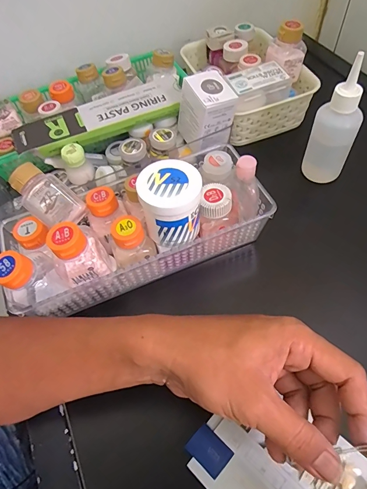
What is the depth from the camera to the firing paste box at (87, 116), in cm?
40.2
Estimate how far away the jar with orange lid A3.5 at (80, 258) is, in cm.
29.8
